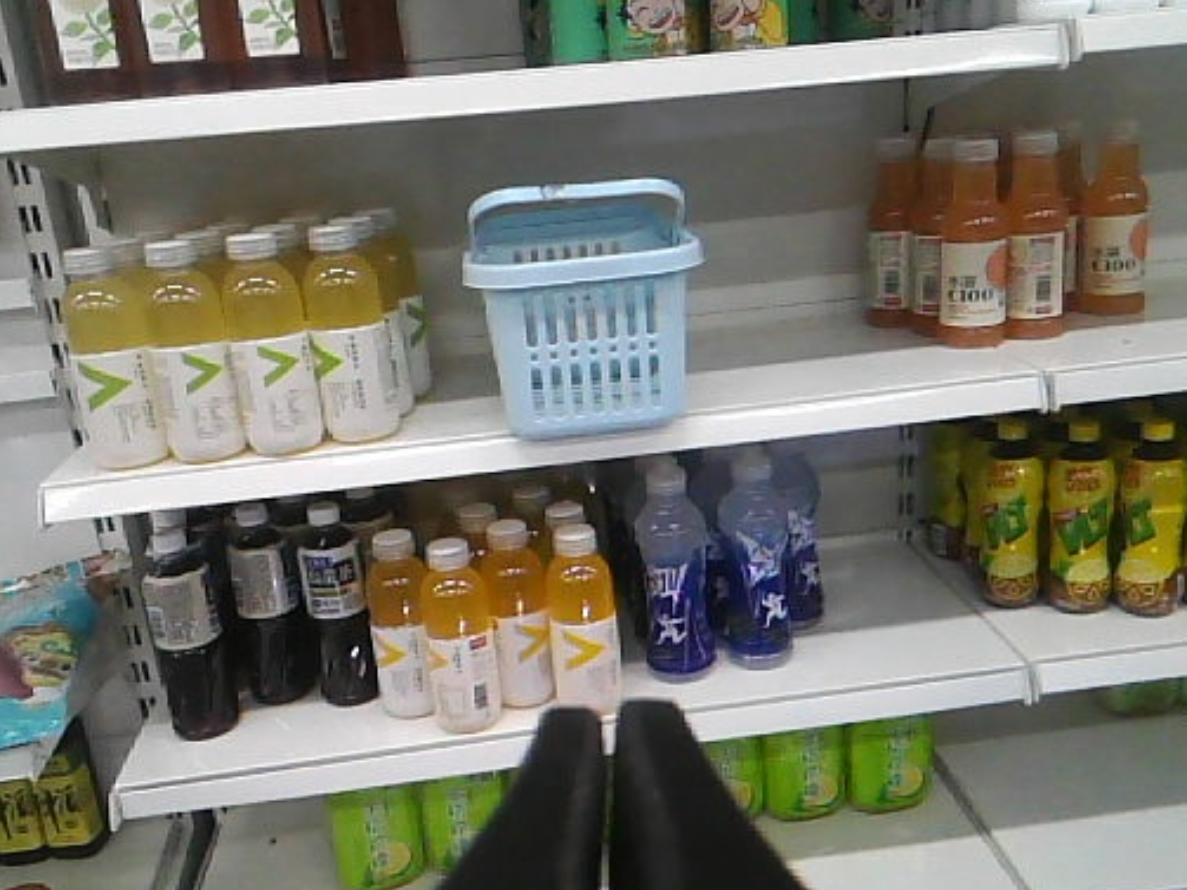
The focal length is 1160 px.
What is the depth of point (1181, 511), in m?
1.20
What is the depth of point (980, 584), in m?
1.32
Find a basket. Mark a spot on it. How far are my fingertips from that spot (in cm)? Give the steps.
Where the fingertips would meet: at (607, 785), depth ≈ 12.0 cm
Basket: at (584, 315), depth ≈ 86.5 cm
Forward = object depth - fingertip depth = 86.5 - 12.0 = 74.5 cm
Right of the fingertips ≈ -1.6 cm
Down from the fingertips ≈ -16.4 cm
Straight-line distance = √(forward² + right² + down²) = √(74.5² + (-1.6)² + (-16.4)²) = 76.3 cm
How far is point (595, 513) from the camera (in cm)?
106.5
